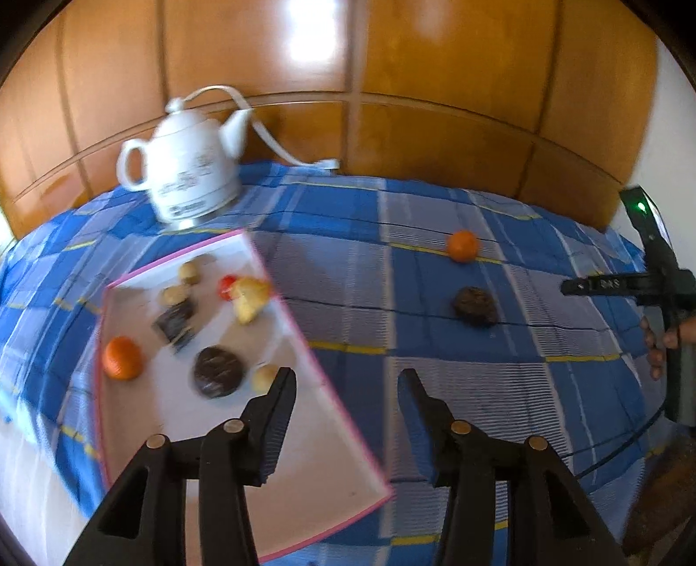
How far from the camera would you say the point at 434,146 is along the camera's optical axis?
465mm

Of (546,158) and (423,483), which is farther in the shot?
(546,158)

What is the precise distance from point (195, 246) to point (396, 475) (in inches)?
11.91

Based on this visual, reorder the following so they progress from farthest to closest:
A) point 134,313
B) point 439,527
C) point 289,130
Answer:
point 289,130
point 134,313
point 439,527

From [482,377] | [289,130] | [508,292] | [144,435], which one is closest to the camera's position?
[144,435]

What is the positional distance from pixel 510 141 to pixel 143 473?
65.1 centimetres

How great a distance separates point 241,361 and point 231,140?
327 millimetres

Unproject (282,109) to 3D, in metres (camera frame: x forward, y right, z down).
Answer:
(0.425, -0.121, -0.330)

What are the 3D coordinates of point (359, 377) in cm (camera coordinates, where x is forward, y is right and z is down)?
(20.9, 1.0, 7.6)

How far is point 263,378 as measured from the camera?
177mm

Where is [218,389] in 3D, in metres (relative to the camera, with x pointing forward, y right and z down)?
(0.166, -0.093, 0.074)

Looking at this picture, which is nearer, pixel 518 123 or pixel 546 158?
pixel 518 123

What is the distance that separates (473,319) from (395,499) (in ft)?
0.594

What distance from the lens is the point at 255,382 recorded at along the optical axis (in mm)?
177

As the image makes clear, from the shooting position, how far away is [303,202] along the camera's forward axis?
0.398 m

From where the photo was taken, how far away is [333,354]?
222 millimetres

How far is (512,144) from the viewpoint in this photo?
434 millimetres

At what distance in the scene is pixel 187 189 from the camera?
0.319 metres

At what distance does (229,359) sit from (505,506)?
243mm

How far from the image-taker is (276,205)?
396 millimetres

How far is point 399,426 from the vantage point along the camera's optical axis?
0.180 metres

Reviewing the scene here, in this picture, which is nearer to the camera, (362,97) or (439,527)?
(439,527)

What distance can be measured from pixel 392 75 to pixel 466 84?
0.452 ft
